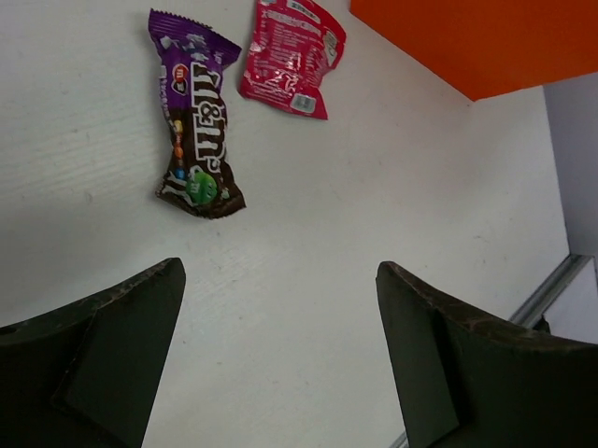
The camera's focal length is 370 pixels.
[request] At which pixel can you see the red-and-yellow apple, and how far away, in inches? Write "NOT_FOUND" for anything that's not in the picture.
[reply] NOT_FOUND
